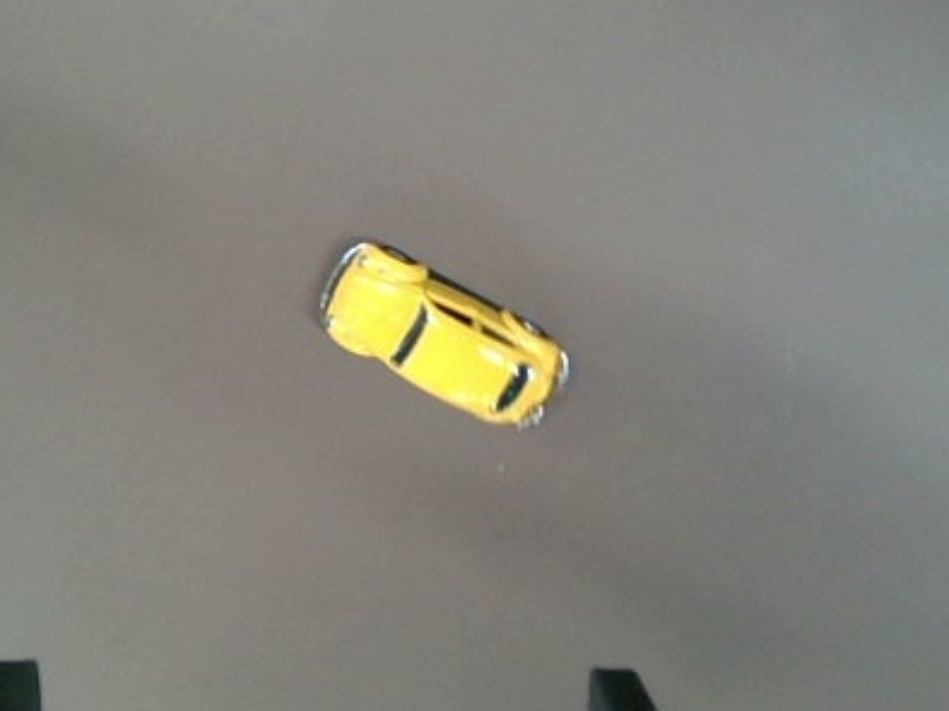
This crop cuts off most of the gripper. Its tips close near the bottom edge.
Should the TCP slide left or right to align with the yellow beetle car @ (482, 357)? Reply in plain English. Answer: With respect to the fingers, the yellow beetle car @ (482, 357) is located on the right.
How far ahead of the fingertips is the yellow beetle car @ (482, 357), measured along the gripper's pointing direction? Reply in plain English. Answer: Measured along the approach axis, the fingertips are short of the yellow beetle car @ (482, 357) by 23.1cm.
